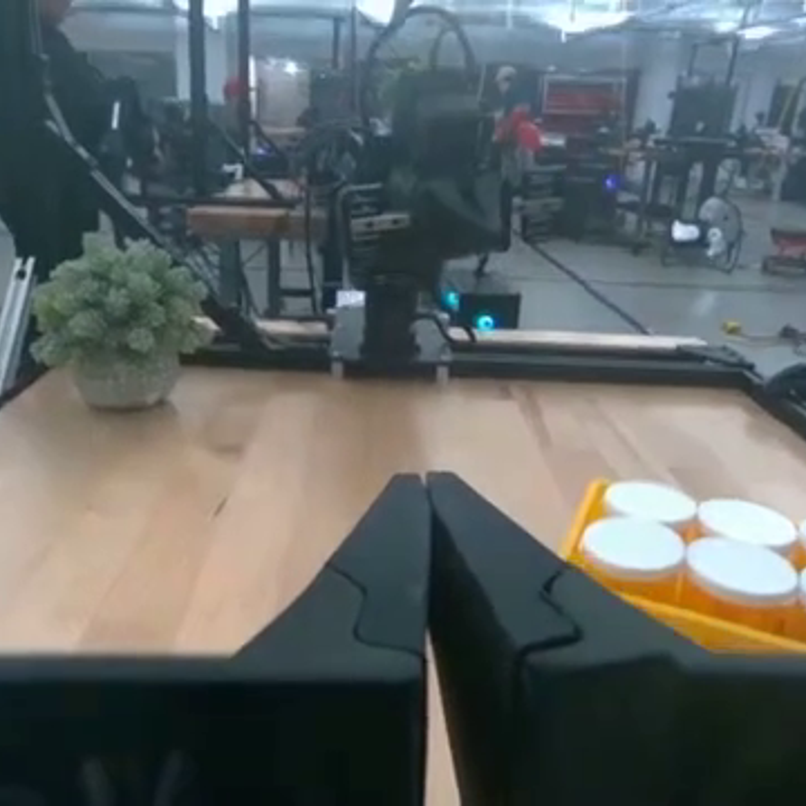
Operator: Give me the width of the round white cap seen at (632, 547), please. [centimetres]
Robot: 4.6 centimeters
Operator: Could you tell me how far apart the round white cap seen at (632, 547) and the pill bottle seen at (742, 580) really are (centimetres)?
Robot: 4.6 centimeters
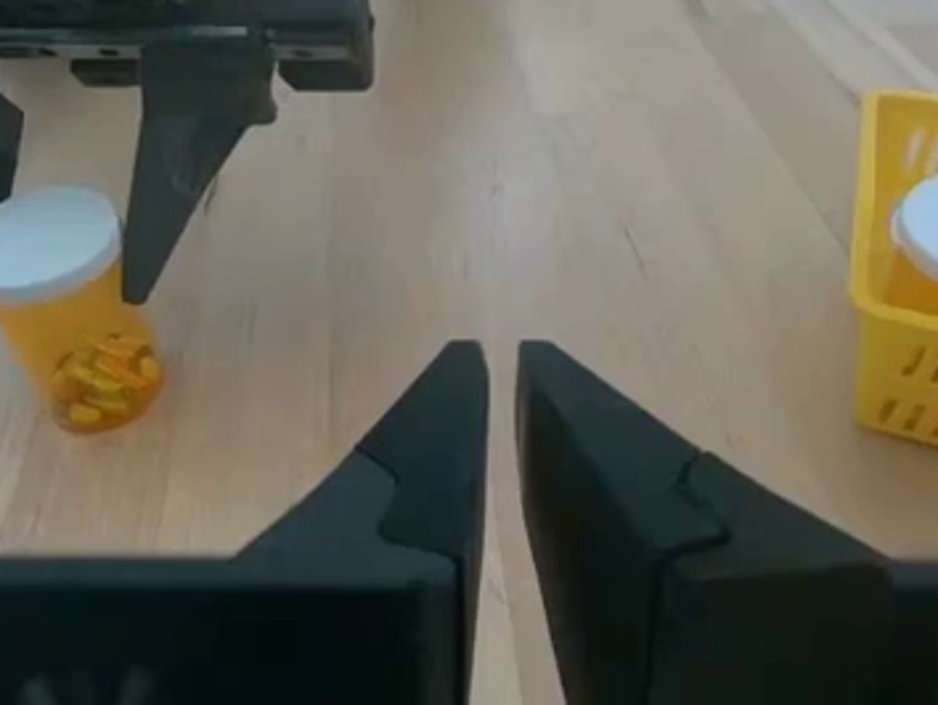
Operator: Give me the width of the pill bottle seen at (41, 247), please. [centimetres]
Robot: 3.6 centimeters
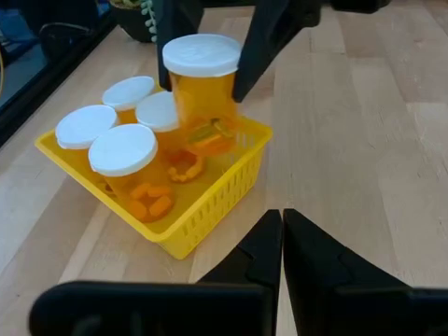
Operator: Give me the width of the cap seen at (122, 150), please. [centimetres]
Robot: 4.4 centimeters
